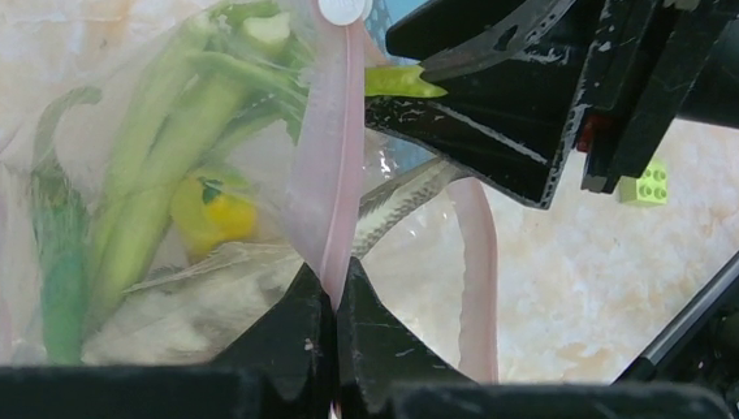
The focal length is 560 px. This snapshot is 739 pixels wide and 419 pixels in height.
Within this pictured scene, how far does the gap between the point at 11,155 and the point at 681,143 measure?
564 millimetres

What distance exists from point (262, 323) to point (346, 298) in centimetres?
2.1

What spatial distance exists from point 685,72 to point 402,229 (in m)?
0.301

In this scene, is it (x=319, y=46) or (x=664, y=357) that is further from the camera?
(x=664, y=357)

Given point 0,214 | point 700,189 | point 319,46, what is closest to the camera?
point 319,46

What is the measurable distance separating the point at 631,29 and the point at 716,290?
1.584 feet

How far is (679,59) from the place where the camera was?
5.61 inches

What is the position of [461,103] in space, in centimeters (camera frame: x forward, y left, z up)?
(19.2, -3.1, 3.6)

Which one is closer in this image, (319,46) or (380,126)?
(319,46)

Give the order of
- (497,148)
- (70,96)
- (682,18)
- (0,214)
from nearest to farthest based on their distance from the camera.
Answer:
(682,18) < (497,148) < (0,214) < (70,96)

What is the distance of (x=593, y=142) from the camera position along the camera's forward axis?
7.54 inches

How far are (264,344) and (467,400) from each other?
59 millimetres

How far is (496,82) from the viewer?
177 millimetres

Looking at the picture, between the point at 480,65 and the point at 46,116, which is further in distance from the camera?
the point at 46,116

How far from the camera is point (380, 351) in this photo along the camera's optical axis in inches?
3.43

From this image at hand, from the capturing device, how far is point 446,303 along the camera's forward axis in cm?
44.0

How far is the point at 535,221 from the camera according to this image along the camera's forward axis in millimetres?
480

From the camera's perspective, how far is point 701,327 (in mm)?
511

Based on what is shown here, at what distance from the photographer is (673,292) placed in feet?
1.690

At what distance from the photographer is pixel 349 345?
0.090m

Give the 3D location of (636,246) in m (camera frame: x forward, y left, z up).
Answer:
(0.511, -0.234, -0.032)

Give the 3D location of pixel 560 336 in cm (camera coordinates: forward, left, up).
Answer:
(46.9, -15.4, -10.3)

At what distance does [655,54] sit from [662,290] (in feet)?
1.388
